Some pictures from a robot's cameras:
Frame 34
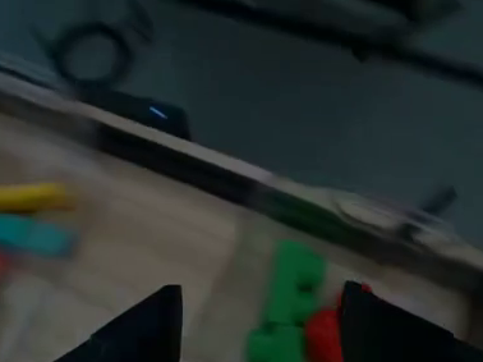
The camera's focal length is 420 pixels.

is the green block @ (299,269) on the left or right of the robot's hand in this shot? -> right
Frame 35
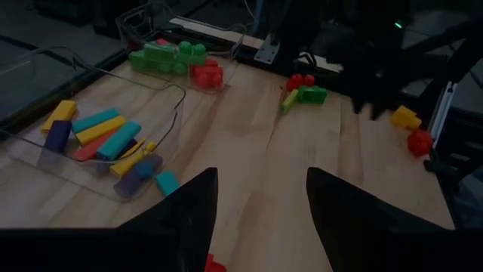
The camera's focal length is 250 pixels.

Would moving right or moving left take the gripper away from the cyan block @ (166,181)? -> right
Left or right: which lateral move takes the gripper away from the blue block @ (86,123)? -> right
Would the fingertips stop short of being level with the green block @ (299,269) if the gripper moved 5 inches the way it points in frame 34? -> yes
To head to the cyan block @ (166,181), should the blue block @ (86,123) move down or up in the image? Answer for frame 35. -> down
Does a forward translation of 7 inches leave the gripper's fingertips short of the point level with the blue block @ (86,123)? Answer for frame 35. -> yes
